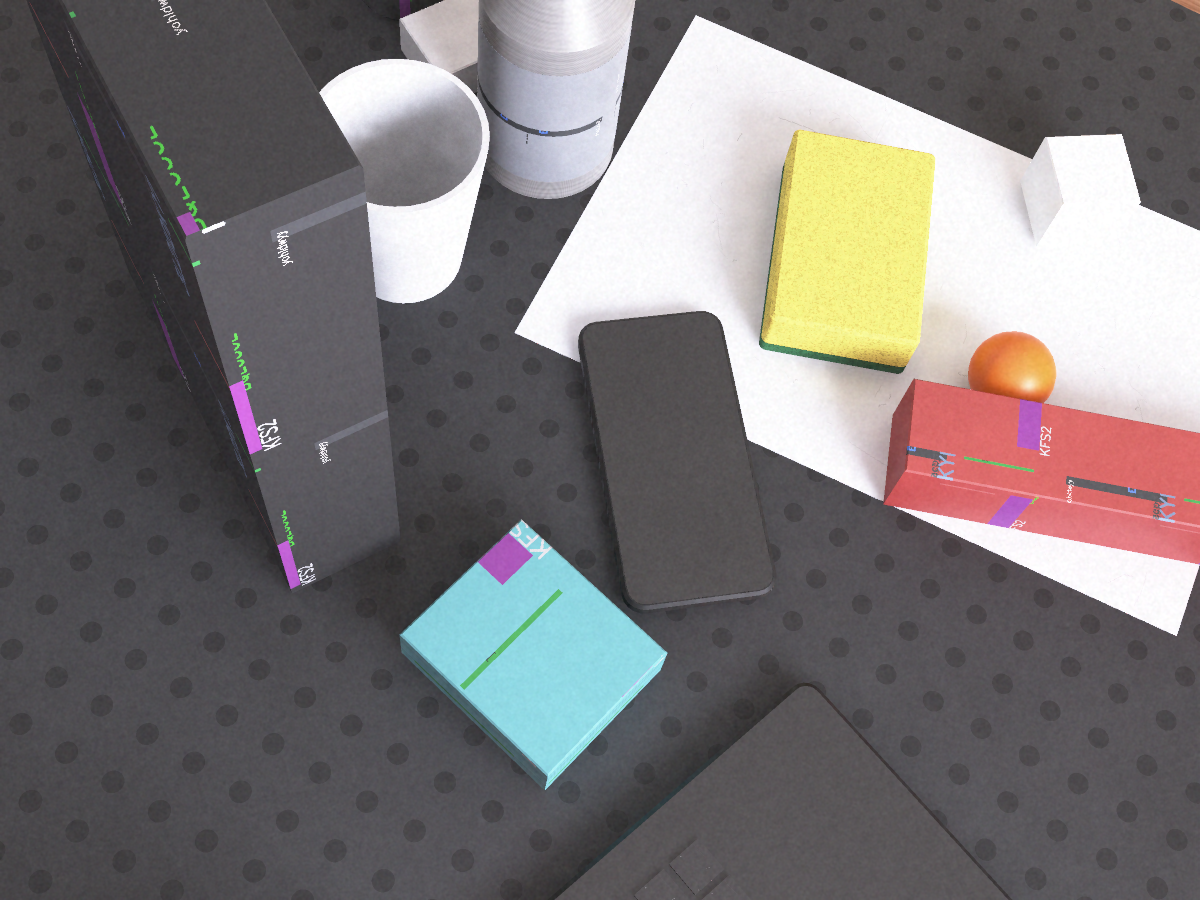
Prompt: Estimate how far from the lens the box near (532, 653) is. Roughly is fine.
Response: approx. 65cm

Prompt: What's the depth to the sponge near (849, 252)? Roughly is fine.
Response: approx. 74cm

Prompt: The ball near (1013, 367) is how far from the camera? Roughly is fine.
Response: approx. 72cm

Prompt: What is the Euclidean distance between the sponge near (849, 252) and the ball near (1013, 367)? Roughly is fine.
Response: approx. 9cm

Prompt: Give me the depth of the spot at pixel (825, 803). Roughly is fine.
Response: approx. 65cm

